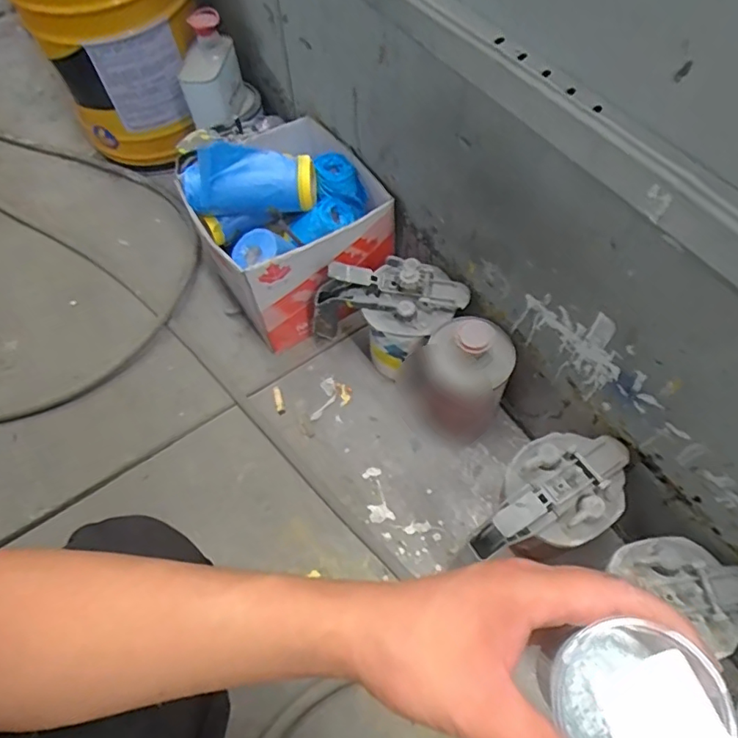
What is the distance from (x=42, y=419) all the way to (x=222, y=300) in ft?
0.967

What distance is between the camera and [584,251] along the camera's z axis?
469 mm

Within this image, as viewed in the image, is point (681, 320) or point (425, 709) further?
point (681, 320)

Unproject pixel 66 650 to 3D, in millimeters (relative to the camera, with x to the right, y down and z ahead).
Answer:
(-141, 131, 260)

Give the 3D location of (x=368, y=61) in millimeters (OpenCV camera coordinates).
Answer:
(0, -321, 584)

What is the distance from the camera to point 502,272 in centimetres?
60.1

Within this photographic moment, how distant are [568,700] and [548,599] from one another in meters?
0.047

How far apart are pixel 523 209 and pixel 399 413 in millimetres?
329

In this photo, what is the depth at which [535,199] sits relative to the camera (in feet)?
1.608

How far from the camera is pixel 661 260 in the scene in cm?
40.6

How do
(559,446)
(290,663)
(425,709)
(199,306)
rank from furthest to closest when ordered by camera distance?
(199,306)
(559,446)
(290,663)
(425,709)

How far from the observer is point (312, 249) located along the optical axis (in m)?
0.669

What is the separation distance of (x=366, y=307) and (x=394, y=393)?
0.148 m

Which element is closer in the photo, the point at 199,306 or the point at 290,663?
the point at 290,663

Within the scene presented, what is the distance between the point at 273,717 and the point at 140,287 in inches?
24.10

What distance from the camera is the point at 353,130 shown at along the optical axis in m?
0.698

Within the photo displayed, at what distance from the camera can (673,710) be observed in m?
0.177

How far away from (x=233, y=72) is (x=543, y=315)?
0.604m

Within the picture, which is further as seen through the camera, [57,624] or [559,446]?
[559,446]

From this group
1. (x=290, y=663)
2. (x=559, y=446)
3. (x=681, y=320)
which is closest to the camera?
(x=290, y=663)

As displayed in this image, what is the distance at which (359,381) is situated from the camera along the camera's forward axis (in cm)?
77.5

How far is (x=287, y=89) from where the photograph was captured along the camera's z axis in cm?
83.3

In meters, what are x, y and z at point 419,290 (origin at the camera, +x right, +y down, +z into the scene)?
(0.058, -0.090, 0.646)
